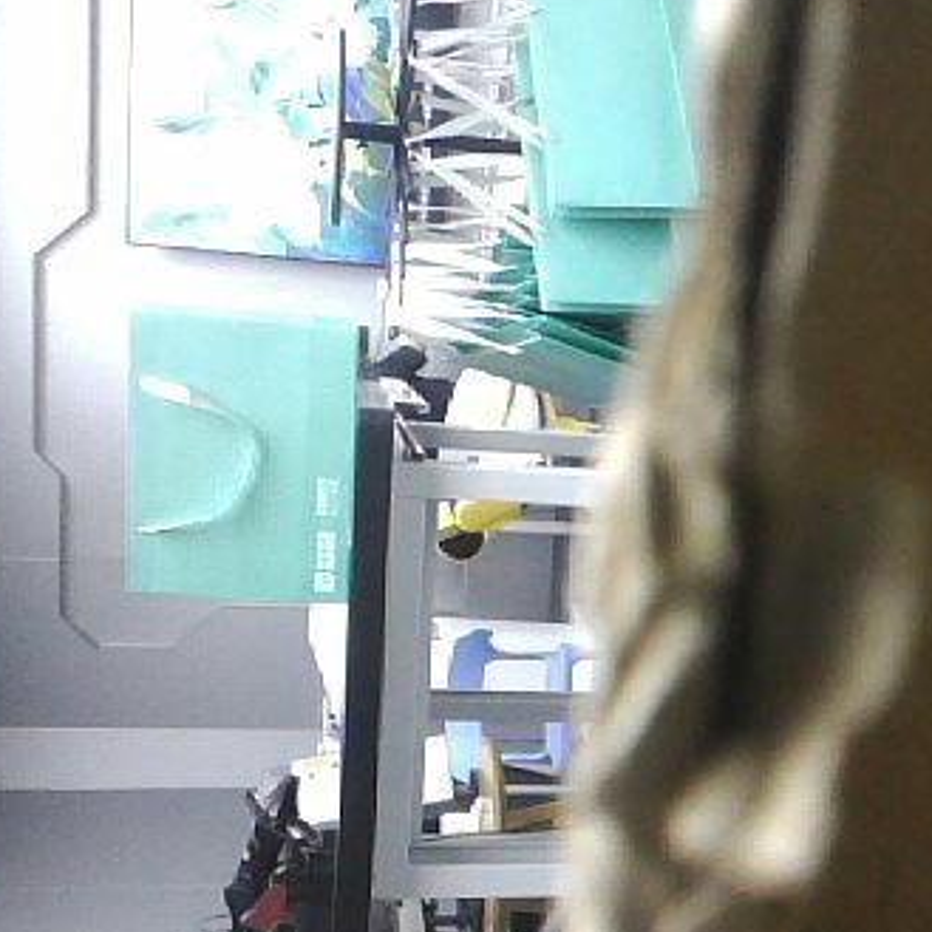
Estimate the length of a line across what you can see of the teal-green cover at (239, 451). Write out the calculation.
Actual span ~ 41.7 cm
Edges: (233, 598), (245, 313)
Span in pixels = sqrt((245 - 233)**2 + (598 - 313)**2) = 285 px
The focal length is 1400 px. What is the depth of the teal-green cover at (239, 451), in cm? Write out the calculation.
Depth = focal length * actual span / span in pixels = 1400 * 41.7 / 285 = 204.8 cm
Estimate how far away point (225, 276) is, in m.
4.893
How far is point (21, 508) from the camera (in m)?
5.046
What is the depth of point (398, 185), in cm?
208.0
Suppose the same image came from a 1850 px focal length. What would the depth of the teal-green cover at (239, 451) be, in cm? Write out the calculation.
Depth = focal length * actual span / span in pixels = 1850 * 41.7 / 285 = 270.7 cm
